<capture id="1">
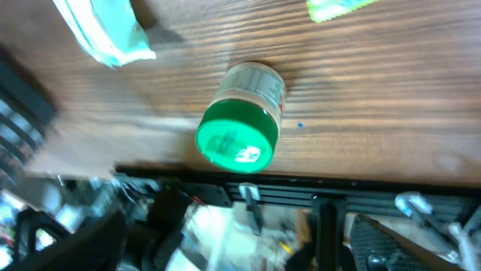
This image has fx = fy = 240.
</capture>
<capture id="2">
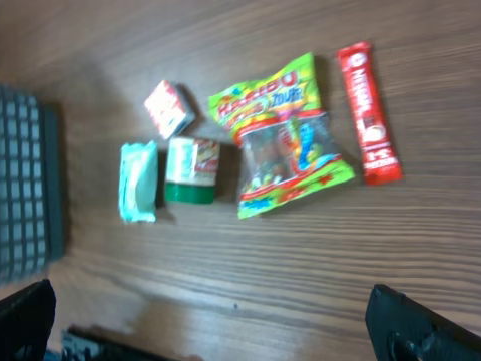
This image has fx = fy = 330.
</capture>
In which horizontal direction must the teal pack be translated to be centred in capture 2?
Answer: right
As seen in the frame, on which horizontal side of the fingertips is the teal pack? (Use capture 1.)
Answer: right
